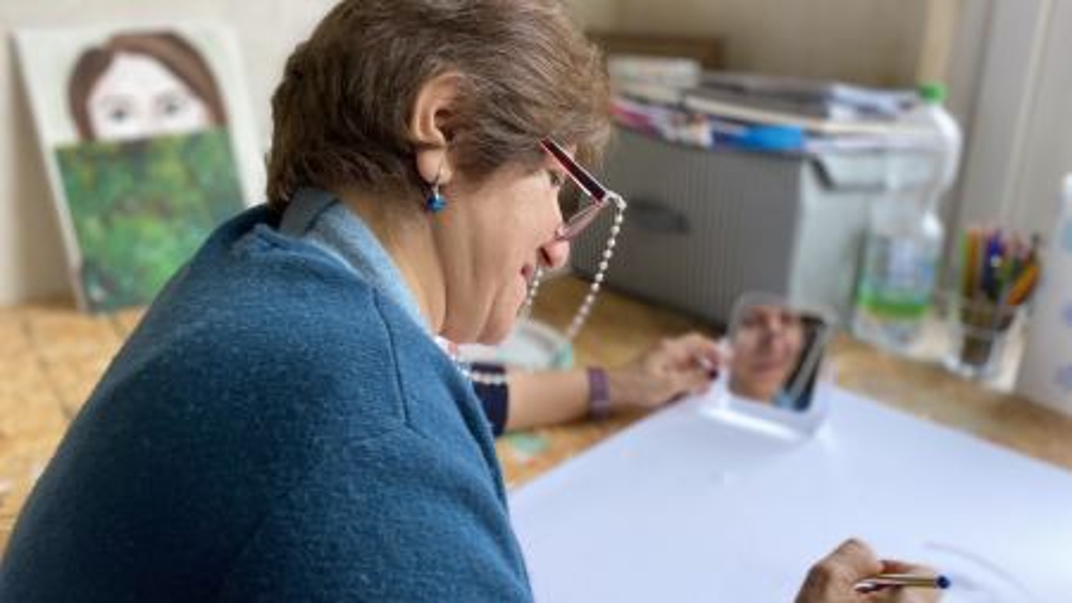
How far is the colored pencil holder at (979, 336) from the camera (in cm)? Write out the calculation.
Edge pixels: (947, 296), (1024, 315)
Actual span ~ 9.2 cm
Apparent span = sqrt((1024 - 947)**2 + (315 - 296)**2) = 79 px
Focal length ~ 980 px
Distance = focal length * actual span / apparent span = 980 * 9.2 / 79 = 114.1 cm
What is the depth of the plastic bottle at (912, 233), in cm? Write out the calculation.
Edge pixels: (934, 83), (885, 347)
Actual span ~ 33.0 cm
Apparent span = sqrt((934 - 885)**2 + (347 - 83)**2) = 269 px
Distance = focal length * actual span / apparent span = 980 * 33.0 / 269 = 120.2 cm
